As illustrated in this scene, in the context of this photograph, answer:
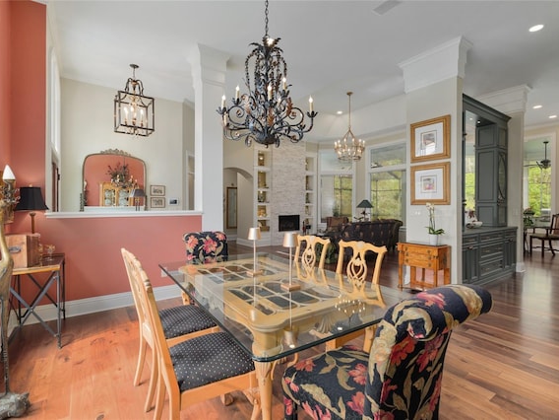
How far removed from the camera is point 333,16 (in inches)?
134

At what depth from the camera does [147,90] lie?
5.72 m

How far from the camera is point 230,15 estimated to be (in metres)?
3.36

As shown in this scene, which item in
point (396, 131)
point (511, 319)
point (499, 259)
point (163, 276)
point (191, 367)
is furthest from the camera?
point (396, 131)

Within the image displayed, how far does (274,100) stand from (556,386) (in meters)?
3.02

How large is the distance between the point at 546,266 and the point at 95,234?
26.2 ft

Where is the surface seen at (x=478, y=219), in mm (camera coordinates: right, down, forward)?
(3836, 180, 5646)

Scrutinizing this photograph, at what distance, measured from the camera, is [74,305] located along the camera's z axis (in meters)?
3.39

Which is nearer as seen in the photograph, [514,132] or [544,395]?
[544,395]

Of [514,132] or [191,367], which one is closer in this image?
[191,367]

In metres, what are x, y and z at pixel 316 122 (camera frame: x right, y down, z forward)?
(1.11, -2.61, 8.89)

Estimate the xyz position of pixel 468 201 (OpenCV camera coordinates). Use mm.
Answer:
(4066, -179, 6298)

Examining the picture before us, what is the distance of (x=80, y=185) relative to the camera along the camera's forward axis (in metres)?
5.59

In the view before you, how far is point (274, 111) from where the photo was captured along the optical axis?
261 centimetres

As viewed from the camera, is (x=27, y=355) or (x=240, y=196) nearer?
(x=27, y=355)

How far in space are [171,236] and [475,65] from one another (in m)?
5.23

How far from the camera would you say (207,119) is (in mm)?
4068

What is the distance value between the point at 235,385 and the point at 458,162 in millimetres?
3896

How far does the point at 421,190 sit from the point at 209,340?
381cm

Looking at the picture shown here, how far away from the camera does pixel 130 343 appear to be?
272 centimetres

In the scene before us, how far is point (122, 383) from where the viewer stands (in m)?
2.12

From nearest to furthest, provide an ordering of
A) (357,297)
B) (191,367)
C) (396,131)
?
(191,367) < (357,297) < (396,131)

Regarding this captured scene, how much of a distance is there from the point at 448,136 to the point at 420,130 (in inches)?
17.6
